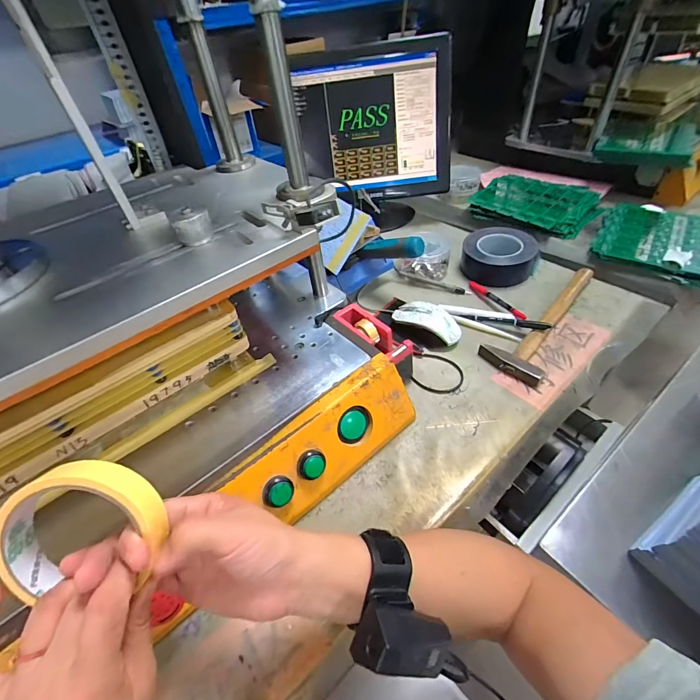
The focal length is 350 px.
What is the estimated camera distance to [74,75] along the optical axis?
1481mm

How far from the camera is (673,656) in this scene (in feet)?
0.730

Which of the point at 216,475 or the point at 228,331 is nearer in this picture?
the point at 216,475

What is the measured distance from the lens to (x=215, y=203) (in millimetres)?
456

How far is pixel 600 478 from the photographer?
51.5 cm

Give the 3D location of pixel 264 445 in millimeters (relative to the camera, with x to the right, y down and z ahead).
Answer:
(-92, 102, 377)

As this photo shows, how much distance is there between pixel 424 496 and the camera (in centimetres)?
40.9

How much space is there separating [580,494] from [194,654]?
0.515 m

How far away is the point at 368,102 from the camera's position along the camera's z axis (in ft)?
2.368

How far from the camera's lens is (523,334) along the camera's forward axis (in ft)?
1.822

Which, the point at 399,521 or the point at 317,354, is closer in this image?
the point at 399,521

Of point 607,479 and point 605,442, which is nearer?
point 607,479

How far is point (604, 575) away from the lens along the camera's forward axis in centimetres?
44.4

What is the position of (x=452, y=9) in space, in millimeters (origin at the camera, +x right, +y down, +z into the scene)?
(236, -788, 814)

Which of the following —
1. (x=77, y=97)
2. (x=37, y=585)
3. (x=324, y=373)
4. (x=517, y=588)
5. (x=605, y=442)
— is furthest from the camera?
(x=77, y=97)

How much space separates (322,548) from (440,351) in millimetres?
379

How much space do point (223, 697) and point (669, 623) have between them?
0.489m

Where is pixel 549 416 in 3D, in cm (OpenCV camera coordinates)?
(26.8, 9.0, 47.4)

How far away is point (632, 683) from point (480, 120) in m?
1.440

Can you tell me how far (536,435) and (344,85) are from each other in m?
0.735

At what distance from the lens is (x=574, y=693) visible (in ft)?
0.764

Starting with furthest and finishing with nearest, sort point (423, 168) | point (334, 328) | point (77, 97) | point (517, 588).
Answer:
1. point (77, 97)
2. point (423, 168)
3. point (334, 328)
4. point (517, 588)

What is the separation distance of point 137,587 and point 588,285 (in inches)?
29.03
